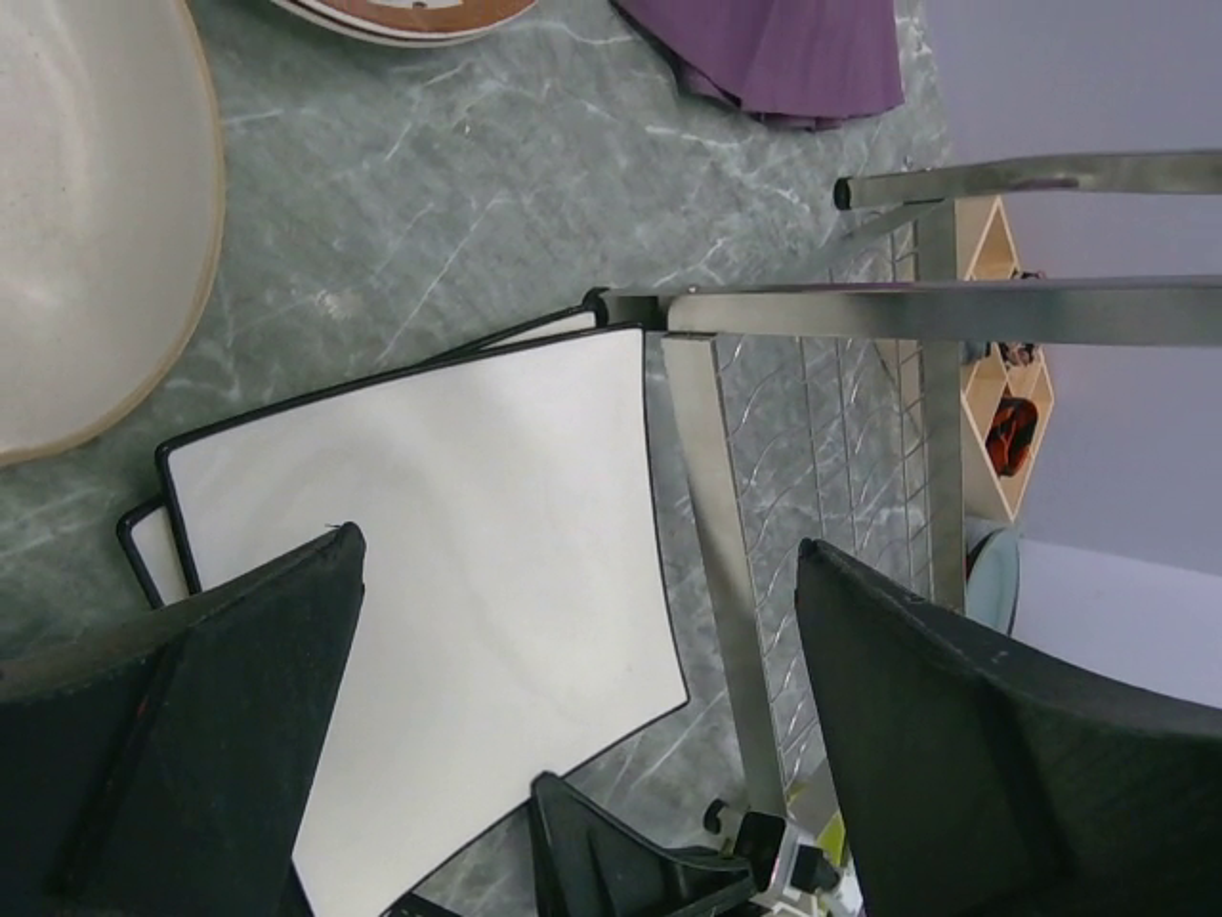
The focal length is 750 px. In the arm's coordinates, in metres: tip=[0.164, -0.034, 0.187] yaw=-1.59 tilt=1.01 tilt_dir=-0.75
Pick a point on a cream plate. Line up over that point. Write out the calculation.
Cream plate: pixel (111, 167)
Where the gripper would land: (267, 451)
Error right in the picture: about -0.036 m
Error up in the picture: about 0.087 m
Picture right, in the arm's axes = (cos(yaw), sin(yaw)) = (cos(-1.59), sin(-1.59)) = (-0.019, -1.000)
Picture up, in the arm's axes = (-sin(yaw), cos(yaw)) = (1.000, -0.019)
Move = error right * picture right + error up * picture up = -0.036 * (-0.019, -1.000) + 0.087 * (1.000, -0.019) = (0.088, 0.034) m
Target = tip + move = (0.164, -0.034) + (0.088, 0.034) = (0.252, 0.000) m
Length of the move = sqrt(0.088^2 + 0.034^2) = 0.094 m
Lined up before moving (within 0.02 m)? 0.094 >= 0.02, so no
